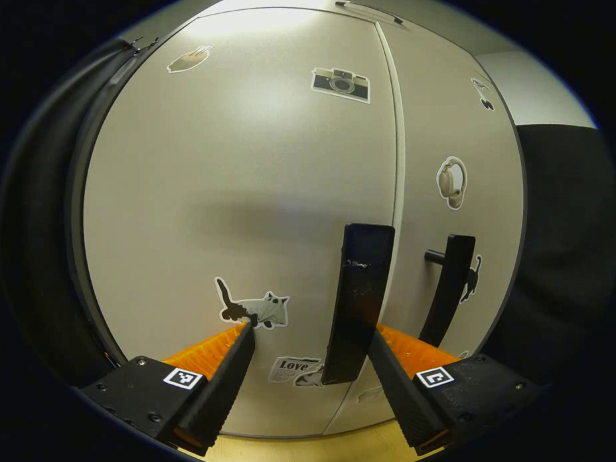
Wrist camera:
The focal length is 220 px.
Of the pale shoe cabinet located at (256, 192) and the spot at (182, 366), which lies nearer to the camera? Reply in plain English.
Going with the spot at (182, 366).

Camera-to-spot at (384, 249) range? In cm, please. Reply in plain English.
Its depth is about 11.0 centimetres.

Distance of the spot at (132, 191) from the lens? In cm, please. Reply in plain English.
Its depth is about 10.4 centimetres.

Can you estimate how far the spot at (182, 366) is from the pale shoe cabinet located at (256, 192)? In cm, please. Reply in plain English.
I'd say 11.4 centimetres.

